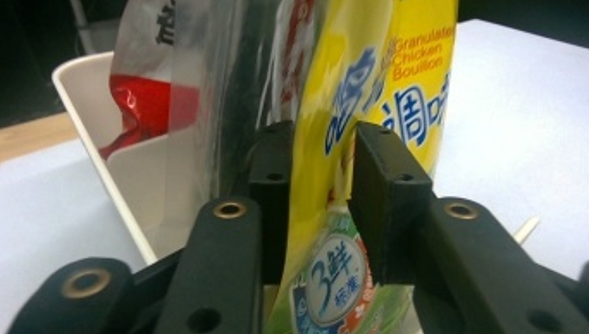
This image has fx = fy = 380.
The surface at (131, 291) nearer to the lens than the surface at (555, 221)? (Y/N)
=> Y
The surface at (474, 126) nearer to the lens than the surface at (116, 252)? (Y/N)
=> N
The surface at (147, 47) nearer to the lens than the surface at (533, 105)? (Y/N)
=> Y
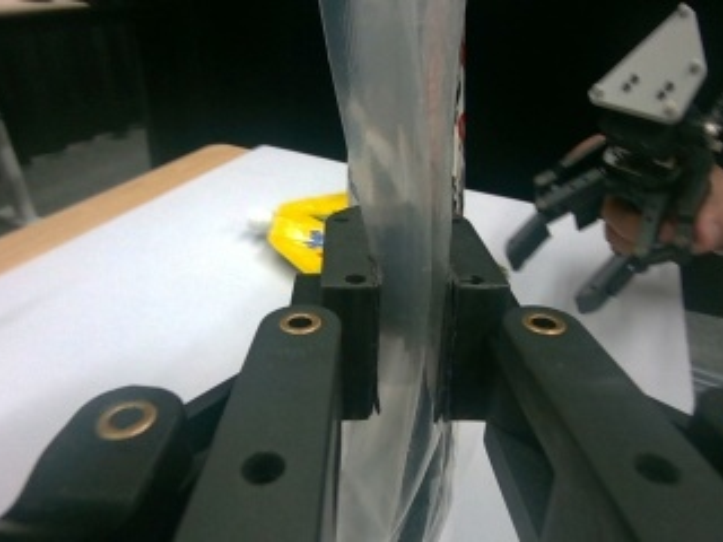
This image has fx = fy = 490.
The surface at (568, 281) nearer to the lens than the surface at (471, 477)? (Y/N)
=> N
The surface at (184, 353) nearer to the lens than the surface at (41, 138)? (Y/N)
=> Y
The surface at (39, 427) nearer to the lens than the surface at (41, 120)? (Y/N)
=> Y
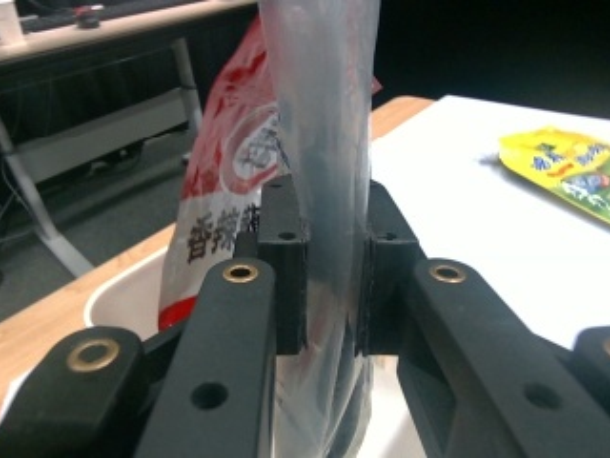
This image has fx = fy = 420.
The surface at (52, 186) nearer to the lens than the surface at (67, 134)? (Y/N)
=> N
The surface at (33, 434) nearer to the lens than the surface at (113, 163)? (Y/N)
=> Y
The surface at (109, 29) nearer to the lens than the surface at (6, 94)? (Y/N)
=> Y
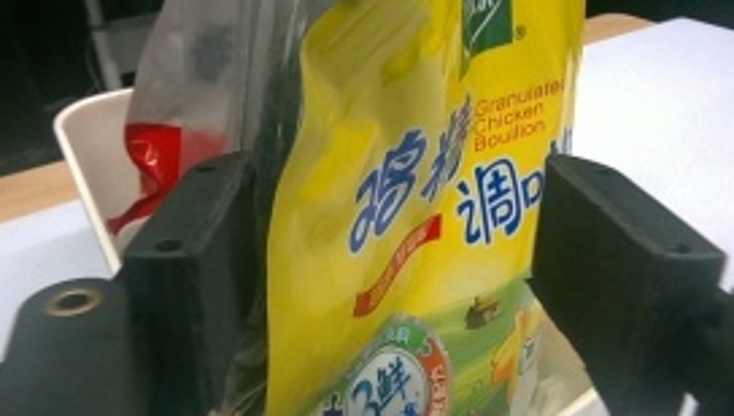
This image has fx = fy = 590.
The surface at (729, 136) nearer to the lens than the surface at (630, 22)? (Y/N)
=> Y
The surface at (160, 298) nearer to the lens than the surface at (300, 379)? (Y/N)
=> Y
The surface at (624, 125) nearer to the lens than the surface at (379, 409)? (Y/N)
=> N
